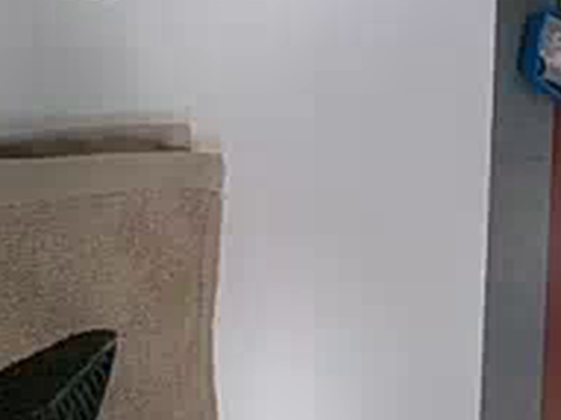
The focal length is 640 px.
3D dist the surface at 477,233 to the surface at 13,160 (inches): 12
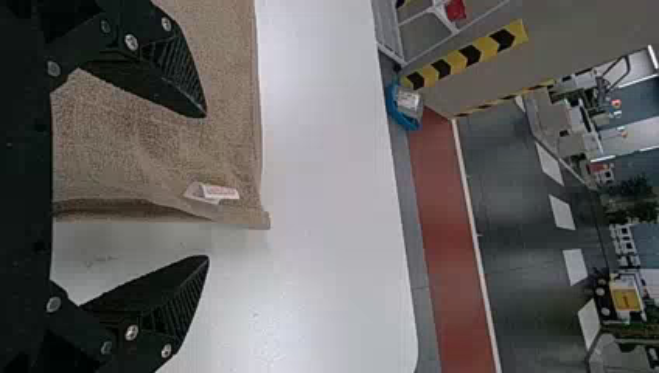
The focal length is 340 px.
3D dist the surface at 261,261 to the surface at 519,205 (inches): 178
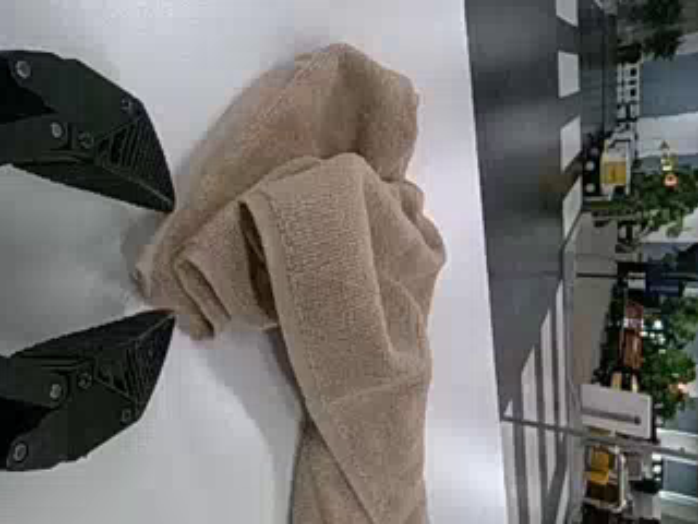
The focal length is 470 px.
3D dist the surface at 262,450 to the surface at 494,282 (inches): 141
